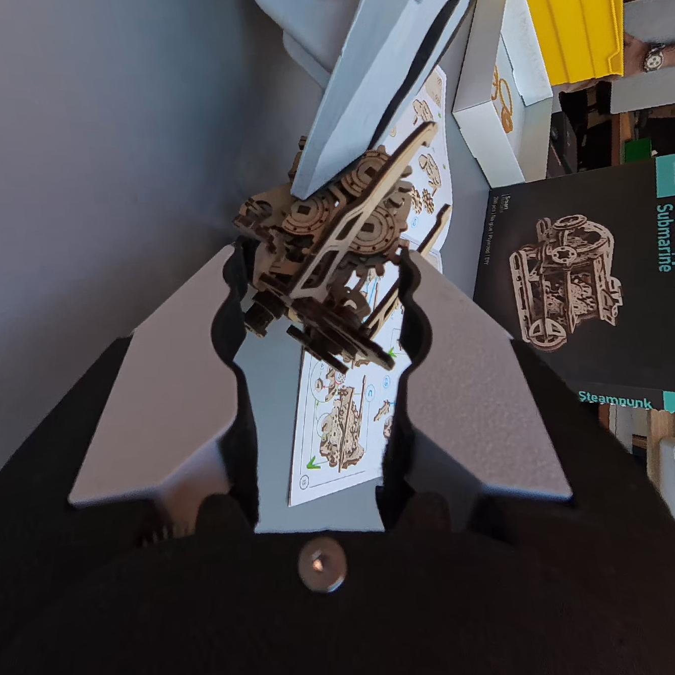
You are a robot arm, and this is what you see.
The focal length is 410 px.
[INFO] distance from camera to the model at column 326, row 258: 11.9 cm.
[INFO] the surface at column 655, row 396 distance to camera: 26.9 cm.
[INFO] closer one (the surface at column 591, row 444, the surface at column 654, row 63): The surface at column 591, row 444.
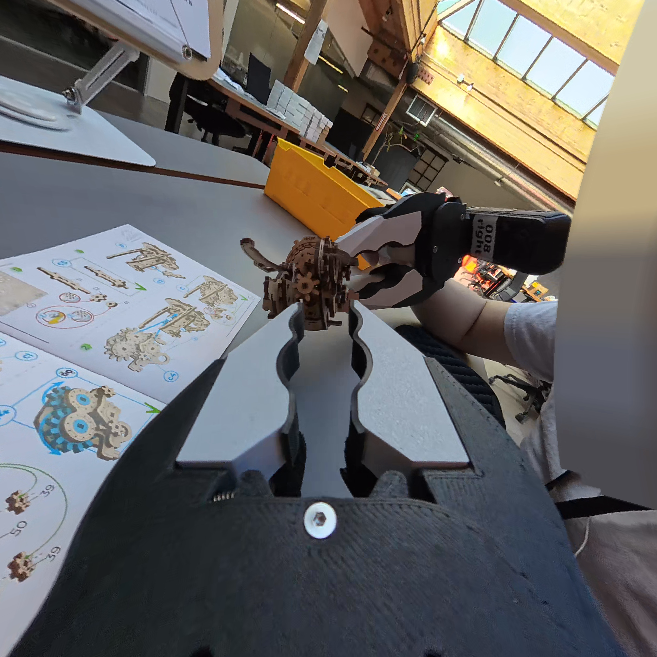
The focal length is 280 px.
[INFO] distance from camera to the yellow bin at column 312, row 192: 52.4 cm.
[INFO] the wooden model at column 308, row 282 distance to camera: 16.2 cm.
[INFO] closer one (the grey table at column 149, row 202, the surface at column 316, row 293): The surface at column 316, row 293.
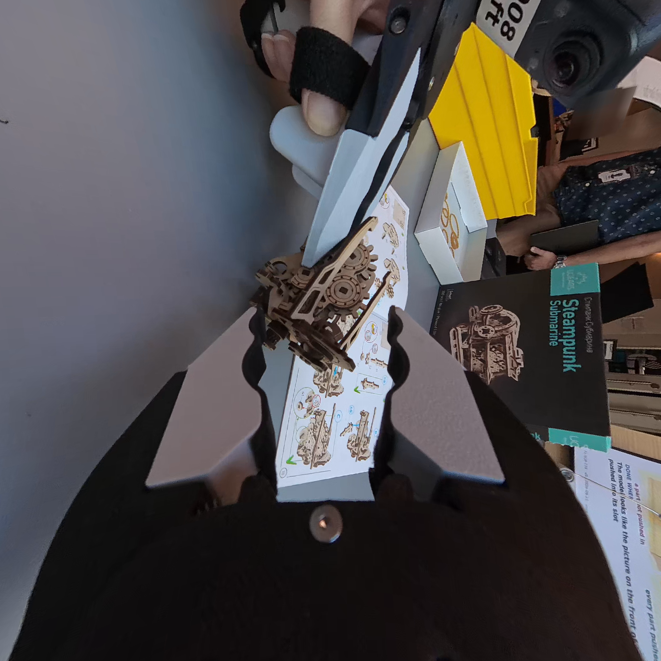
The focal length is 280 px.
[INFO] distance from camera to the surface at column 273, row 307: 14.5 cm.
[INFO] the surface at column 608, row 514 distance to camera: 26.6 cm.
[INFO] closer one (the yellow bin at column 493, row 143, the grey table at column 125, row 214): The grey table.
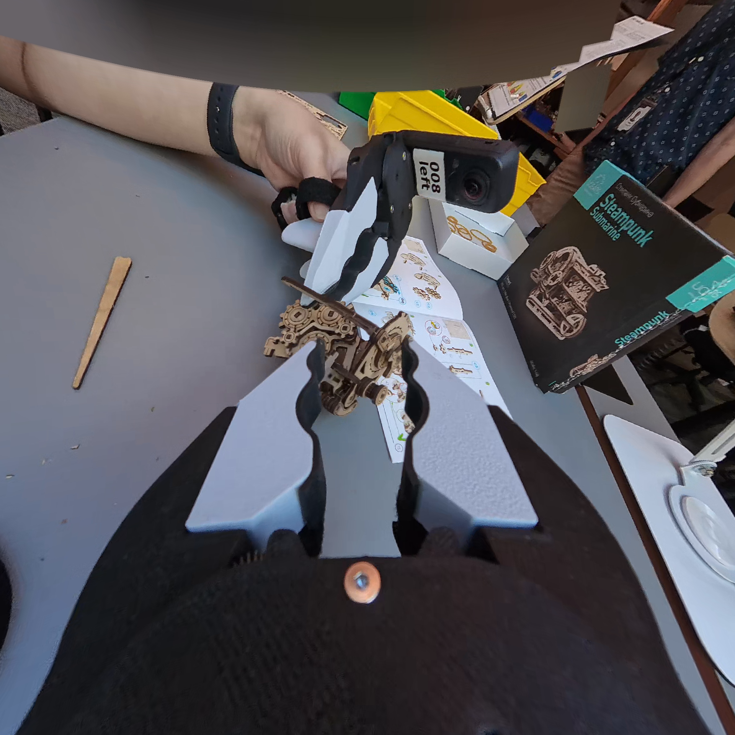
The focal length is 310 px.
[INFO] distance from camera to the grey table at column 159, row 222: 24.7 cm.
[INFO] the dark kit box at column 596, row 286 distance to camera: 29.9 cm.
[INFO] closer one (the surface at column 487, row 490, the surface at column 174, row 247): The surface at column 487, row 490.
